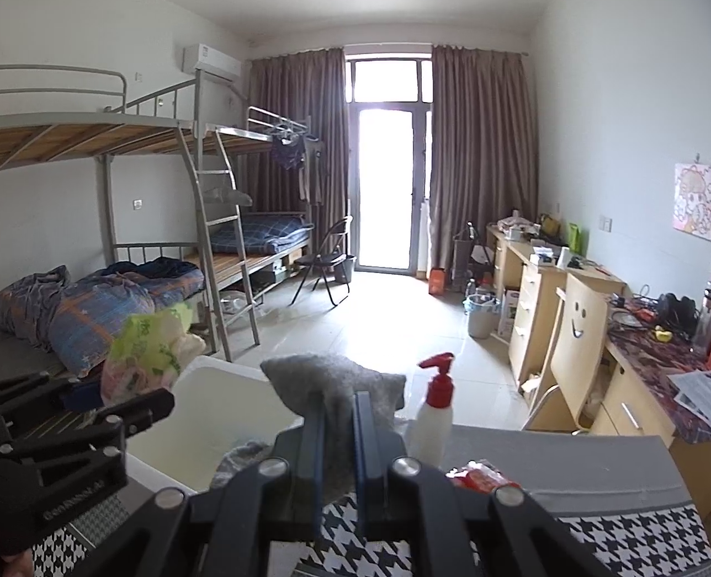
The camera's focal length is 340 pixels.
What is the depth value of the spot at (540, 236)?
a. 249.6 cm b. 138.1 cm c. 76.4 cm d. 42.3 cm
a
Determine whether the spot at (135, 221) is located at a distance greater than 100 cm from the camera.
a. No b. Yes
b
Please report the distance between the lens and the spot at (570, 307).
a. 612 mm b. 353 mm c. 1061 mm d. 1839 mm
c
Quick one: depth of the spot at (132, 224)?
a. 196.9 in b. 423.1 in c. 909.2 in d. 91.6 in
d
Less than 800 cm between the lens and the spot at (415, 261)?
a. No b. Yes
b
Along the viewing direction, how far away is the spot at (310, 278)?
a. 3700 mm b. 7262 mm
a
